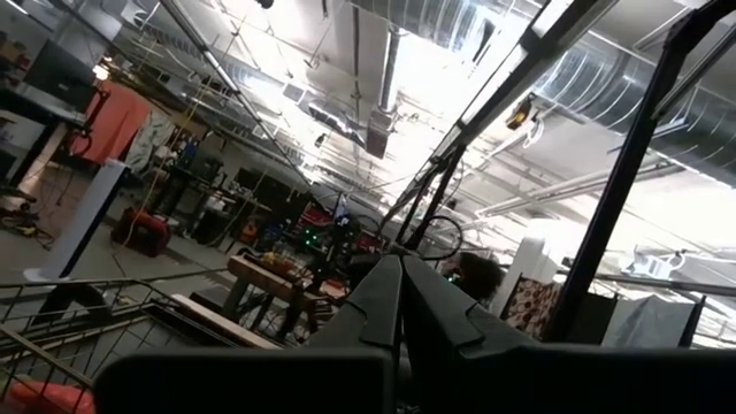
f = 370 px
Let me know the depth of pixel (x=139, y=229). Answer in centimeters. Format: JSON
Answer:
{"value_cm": 390.6}
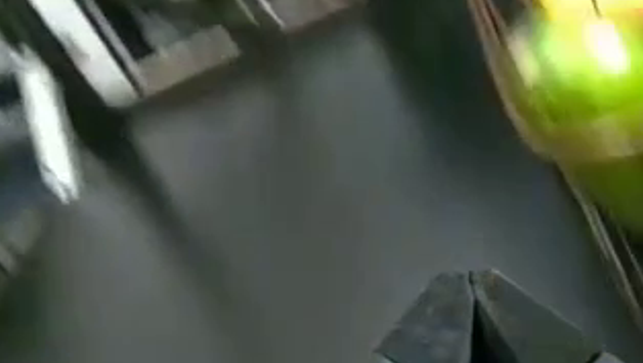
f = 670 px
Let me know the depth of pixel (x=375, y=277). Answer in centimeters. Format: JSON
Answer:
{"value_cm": 34.3}
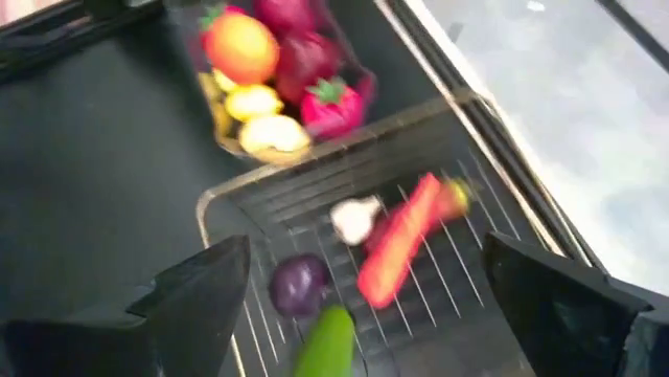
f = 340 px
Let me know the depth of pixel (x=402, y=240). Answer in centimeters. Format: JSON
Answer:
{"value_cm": 35.5}
